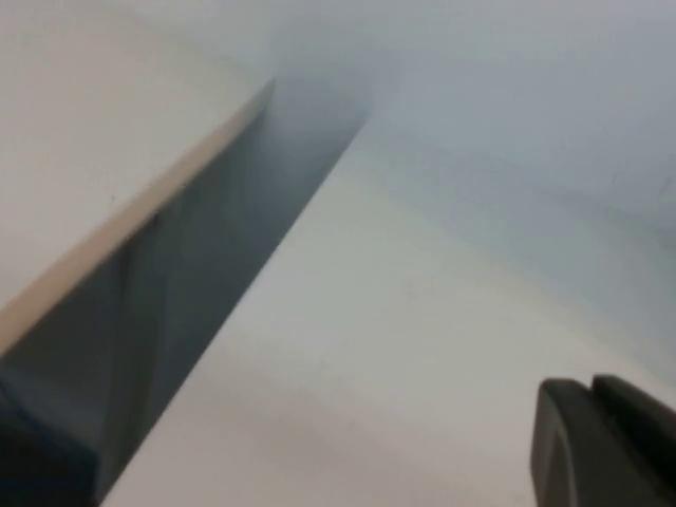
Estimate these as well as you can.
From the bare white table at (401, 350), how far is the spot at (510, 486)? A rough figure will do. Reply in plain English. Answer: They're about 88 millimetres apart.
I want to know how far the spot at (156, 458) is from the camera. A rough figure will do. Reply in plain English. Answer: Estimated at 254 millimetres.
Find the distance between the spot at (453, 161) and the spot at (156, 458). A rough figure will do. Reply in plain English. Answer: About 390 millimetres.
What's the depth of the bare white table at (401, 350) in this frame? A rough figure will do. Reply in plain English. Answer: 349 millimetres or so.
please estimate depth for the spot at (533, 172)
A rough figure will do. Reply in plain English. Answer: It's roughly 602 millimetres from the lens.
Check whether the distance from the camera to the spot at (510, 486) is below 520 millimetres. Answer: yes
